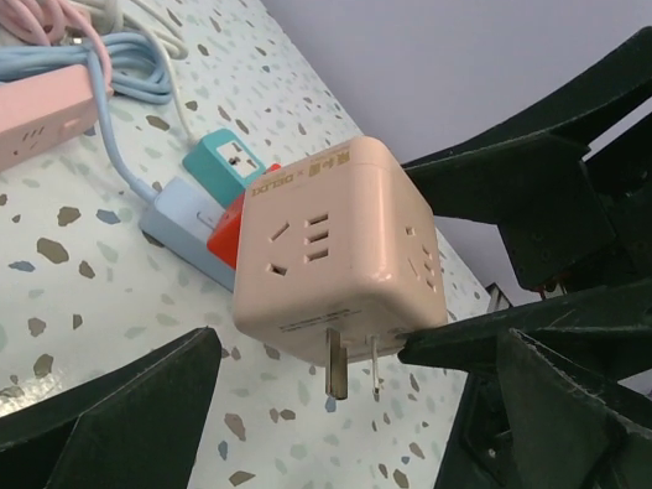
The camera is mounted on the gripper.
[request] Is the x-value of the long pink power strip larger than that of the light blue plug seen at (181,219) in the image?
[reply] no
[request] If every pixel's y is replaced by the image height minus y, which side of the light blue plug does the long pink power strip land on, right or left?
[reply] left
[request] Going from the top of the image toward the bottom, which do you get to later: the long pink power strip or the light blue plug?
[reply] the light blue plug
